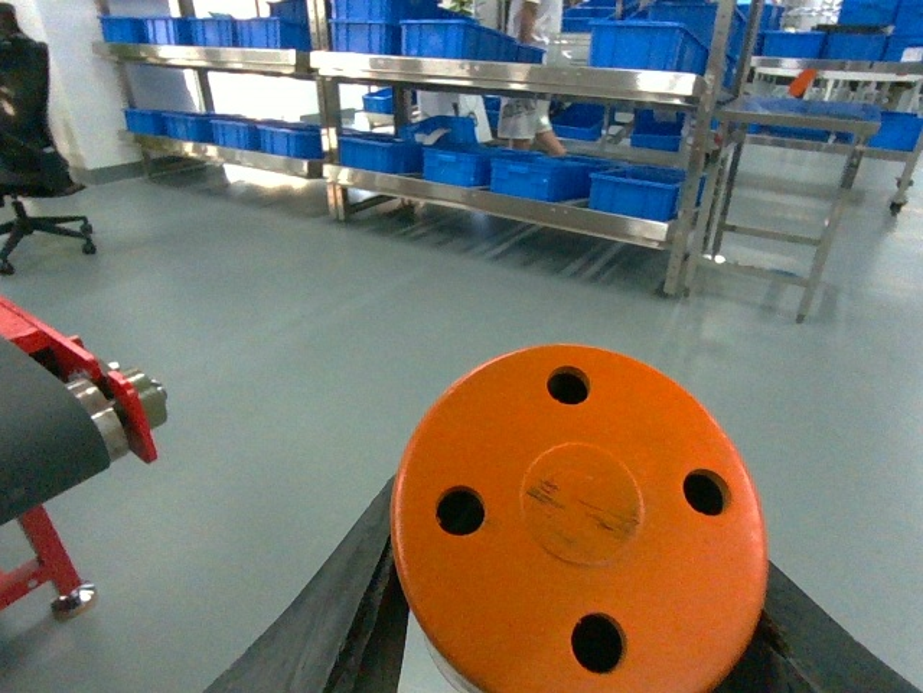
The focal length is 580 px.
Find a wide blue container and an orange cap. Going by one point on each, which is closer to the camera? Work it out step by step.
Wide blue container: pixel (623, 44), depth ≈ 211.7 cm
Orange cap: pixel (579, 527), depth ≈ 6.7 cm
Compare the depths: 6.7 < 211.7
Answer: orange cap
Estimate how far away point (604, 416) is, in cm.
7.1
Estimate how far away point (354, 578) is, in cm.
6.8
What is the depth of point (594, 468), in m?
0.069
